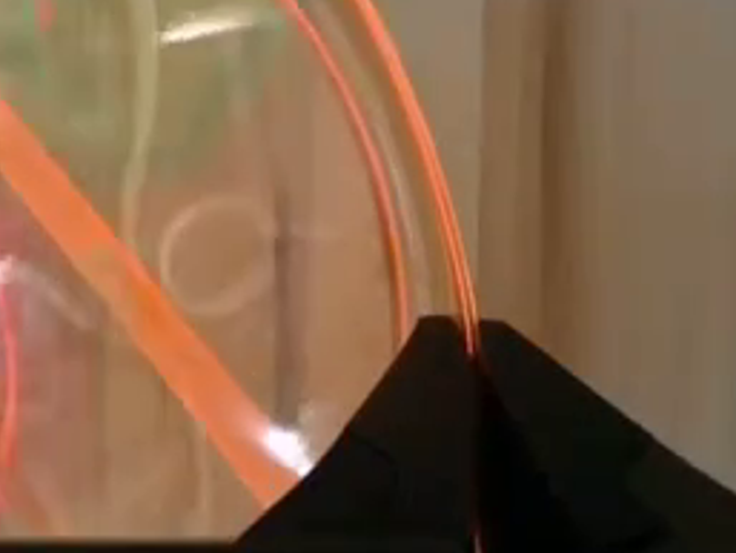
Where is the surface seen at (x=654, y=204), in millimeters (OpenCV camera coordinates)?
(55, -14, 177)

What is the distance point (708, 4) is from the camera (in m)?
0.166

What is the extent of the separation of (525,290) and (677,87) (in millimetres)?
51

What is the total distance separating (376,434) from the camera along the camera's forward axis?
7.6cm

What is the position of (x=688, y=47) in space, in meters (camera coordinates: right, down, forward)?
(0.060, -0.043, 0.169)

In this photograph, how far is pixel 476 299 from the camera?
19.9cm

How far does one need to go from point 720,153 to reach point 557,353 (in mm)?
52

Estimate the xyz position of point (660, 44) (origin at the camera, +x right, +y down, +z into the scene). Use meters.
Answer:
(0.056, -0.044, 0.172)

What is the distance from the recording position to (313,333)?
0.221m

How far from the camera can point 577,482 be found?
0.068 meters

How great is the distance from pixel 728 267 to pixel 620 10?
0.175ft

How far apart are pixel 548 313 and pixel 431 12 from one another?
69 millimetres

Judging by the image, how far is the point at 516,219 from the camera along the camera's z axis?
0.630 ft

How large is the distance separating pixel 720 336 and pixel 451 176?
0.210 ft

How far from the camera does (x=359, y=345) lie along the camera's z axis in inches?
8.49

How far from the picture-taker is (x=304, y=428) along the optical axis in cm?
22.5

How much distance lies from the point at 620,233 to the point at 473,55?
1.90 inches

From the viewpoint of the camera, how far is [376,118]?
20.7cm
